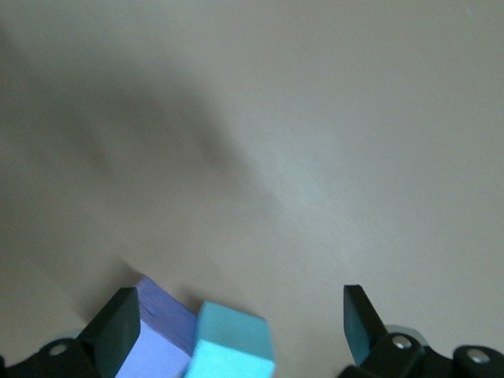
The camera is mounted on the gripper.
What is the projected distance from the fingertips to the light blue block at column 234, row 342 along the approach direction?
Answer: 9.9cm
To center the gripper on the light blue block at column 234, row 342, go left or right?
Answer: left
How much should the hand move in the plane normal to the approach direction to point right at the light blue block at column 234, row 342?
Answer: left: 1.2cm and down: 9.4cm
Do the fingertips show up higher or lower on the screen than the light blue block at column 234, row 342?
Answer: higher
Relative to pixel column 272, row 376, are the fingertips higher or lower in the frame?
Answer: higher
